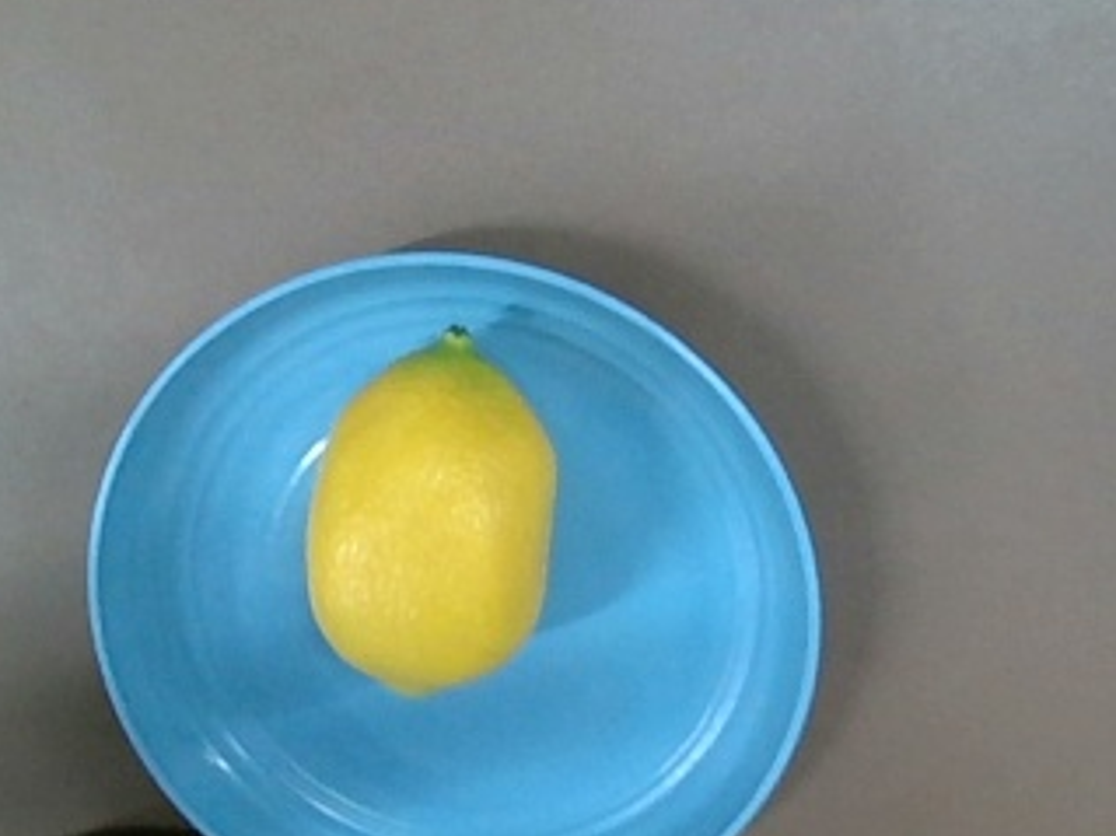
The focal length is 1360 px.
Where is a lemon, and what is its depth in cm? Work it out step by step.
Position in the image: (435, 491)
Endpoints: (414, 694), (448, 329)
Size in pixels = sqrt((448 - 414)^2 + (694 - 329)^2) = 367 px
Real size: about 9.1 cm
Depth = focal length * real size / size in pixels = 1360 * 9.1 / 367 = 33.7 cm
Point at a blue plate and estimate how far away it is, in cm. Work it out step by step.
Position in the image: (537, 802)
Endpoints: (92, 598), (820, 598)
Size in pixels = 820 - 92 = 728 px
Real size: about 19.3 cm
Depth = focal length * real size / size in pixels = 1360 * 19.3 / 728 = 36.1 cm
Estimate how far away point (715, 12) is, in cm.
33.8
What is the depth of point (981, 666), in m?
0.381
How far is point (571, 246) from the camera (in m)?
0.356
